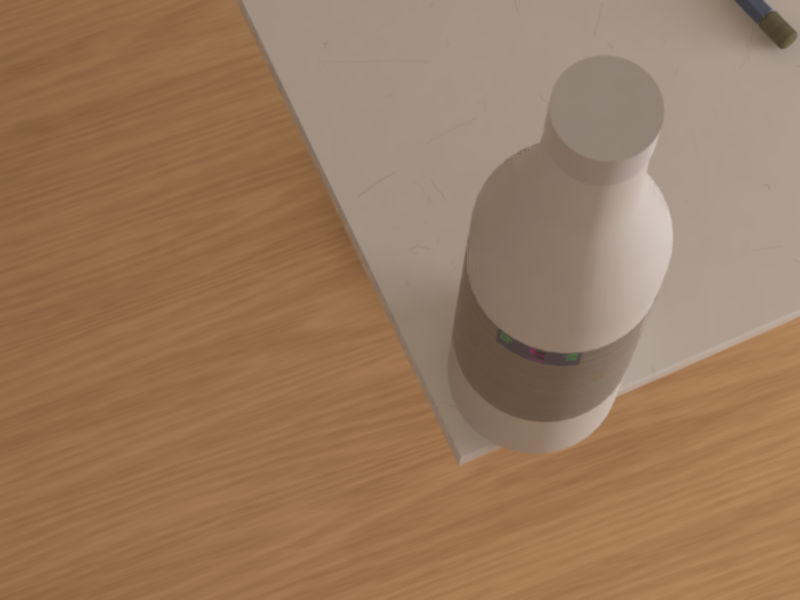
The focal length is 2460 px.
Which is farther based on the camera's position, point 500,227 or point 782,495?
point 782,495

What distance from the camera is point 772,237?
876mm

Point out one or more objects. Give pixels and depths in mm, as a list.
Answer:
- bottle (563,264): 694 mm

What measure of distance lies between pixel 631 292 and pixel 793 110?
0.207 m

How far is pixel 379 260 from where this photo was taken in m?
0.868

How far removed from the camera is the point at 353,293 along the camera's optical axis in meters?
1.004

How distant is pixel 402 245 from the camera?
34.26 inches

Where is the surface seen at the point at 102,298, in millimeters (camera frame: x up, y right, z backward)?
(1, -121, -1000)

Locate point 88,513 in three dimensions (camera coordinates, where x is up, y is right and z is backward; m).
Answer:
(-0.084, -0.123, -0.971)

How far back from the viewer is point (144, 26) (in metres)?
1.039

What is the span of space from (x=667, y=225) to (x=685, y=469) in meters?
0.282

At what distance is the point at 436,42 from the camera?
896 mm

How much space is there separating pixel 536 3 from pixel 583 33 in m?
0.021

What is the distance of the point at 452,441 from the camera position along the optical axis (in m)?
0.848

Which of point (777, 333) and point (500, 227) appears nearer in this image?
point (500, 227)

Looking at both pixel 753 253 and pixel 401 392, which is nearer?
pixel 753 253

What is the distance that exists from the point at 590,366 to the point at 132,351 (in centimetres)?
29.0

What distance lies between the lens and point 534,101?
890 mm
